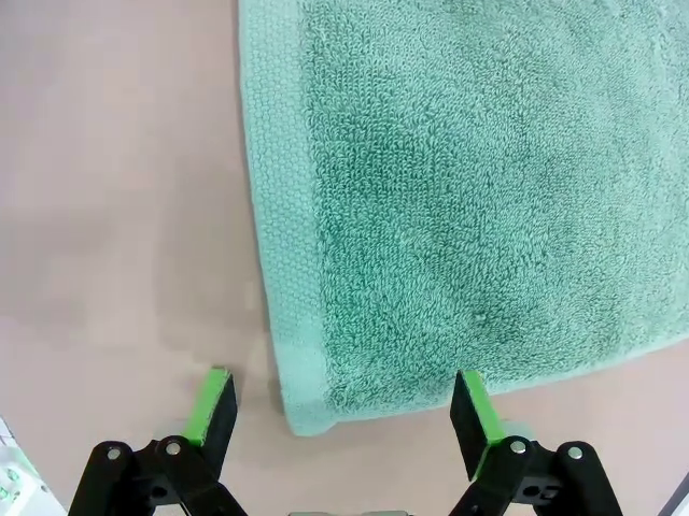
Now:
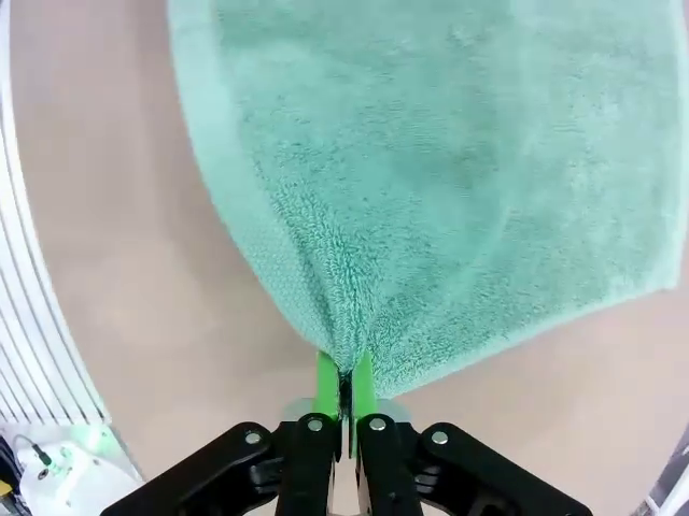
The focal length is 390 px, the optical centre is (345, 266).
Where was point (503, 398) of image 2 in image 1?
hidden
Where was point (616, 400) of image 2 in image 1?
[634, 459]
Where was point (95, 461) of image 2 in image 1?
[42, 487]
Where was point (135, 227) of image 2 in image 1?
[32, 248]
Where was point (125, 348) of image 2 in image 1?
[37, 402]
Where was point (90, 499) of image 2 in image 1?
out of view
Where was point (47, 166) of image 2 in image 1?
out of view
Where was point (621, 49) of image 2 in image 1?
out of view
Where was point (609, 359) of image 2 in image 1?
[638, 420]
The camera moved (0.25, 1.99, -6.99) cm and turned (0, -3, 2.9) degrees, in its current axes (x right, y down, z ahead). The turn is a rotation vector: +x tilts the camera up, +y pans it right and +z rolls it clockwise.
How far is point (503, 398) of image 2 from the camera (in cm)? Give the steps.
Match in image 1: hidden, so can't triangulate
Depth: about 25.2 cm
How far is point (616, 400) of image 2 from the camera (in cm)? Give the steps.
Match in image 1: (634, 459)
Lens distortion: too large to triangulate
Depth: about 27.5 cm
